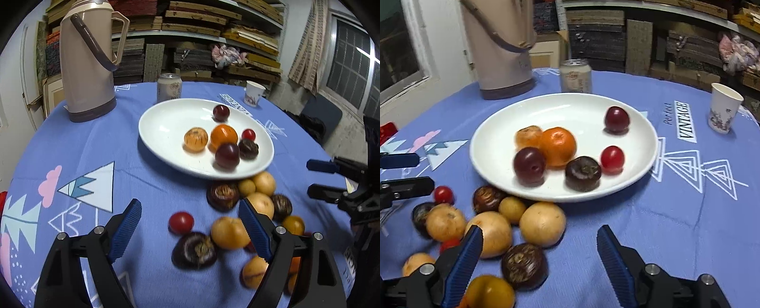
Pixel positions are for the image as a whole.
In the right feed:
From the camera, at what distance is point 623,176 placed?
0.231 metres

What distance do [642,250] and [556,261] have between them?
3.21 inches

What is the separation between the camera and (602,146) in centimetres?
28.9

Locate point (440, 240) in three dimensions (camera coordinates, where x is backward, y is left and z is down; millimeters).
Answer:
(-156, 123, 81)

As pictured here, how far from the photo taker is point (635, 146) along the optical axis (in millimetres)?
282

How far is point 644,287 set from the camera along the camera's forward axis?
0.217 ft

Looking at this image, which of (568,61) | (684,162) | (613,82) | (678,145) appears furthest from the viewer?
(613,82)

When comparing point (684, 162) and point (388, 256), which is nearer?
point (388, 256)

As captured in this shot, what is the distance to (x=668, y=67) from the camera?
115.2 centimetres

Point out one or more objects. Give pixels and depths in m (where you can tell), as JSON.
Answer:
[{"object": "white plate", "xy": [575, 107], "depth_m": 0.370}, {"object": "paper cup", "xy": [724, 107]}, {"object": "drink can", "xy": [575, 75], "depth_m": 0.374}, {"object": "red tomato", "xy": [442, 194], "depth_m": 0.208}, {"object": "beige thermos", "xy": [499, 31], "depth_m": 0.394}]

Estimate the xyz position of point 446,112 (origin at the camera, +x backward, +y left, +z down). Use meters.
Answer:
(-0.460, 0.319, -0.118)

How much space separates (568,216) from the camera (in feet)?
0.673

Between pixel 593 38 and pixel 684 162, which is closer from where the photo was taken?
pixel 684 162

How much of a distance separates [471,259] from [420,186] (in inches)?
4.12

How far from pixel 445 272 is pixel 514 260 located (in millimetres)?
92

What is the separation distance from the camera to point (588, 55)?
4.326 ft

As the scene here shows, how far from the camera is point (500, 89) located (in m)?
0.483

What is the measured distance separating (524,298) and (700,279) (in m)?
0.137
